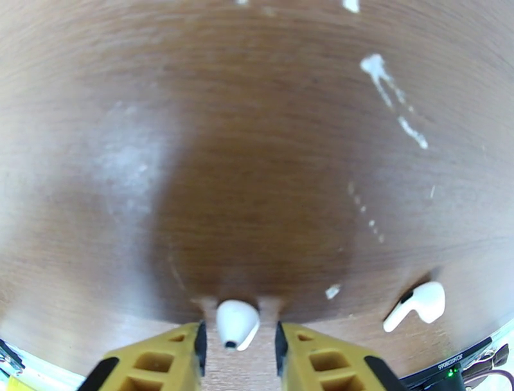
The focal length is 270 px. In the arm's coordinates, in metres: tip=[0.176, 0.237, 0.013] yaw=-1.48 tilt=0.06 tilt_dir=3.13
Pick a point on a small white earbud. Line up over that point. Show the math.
Small white earbud: at (236, 324)
Where the gripper would land: (252, 331)
Gap right in the image ~ -0.005 m
Gap up in the image ~ 0.012 m
Image right, in the arm's axes = (cos(yaw), sin(yaw)) = (cos(-1.48), sin(-1.48)) = (0.091, -0.996)
Image up, in the arm's axes = (-sin(yaw), cos(yaw)) = (0.996, 0.091)
Move = gap right * image right + gap up * image up = -0.005 * (0.091, -0.996) + 0.012 * (0.996, 0.091) = (0.011, 0.006) m
Goal = tip + move = (0.176, 0.237) + (0.011, 0.006) = (0.187, 0.243) m
Length of the move = sqrt(0.011**2 + 0.006**2) = 0.013 m
Lined up already (within 0.02 m)? 0.013 < 0.02, so yes
